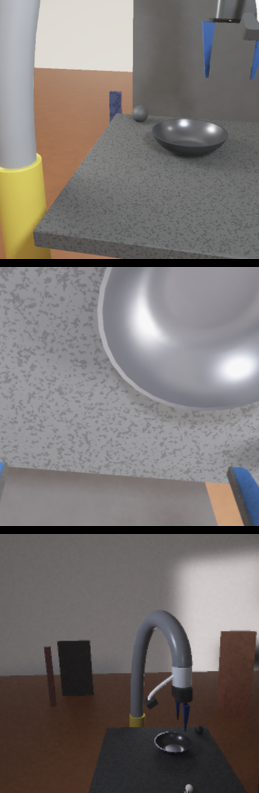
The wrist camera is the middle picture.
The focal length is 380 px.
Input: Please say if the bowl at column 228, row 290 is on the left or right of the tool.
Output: right
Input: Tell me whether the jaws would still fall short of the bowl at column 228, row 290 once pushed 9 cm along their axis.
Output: Yes
